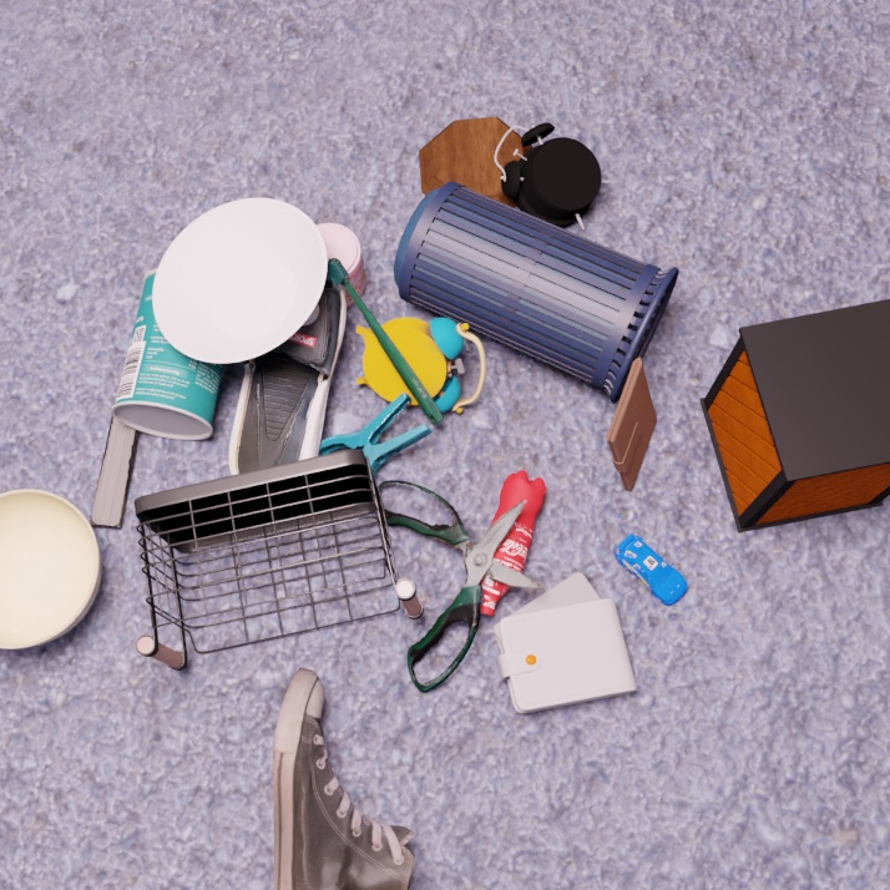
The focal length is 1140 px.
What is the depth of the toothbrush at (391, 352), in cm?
109.8
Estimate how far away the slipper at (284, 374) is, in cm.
110.6
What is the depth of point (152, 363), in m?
1.089
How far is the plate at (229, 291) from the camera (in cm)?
107.9
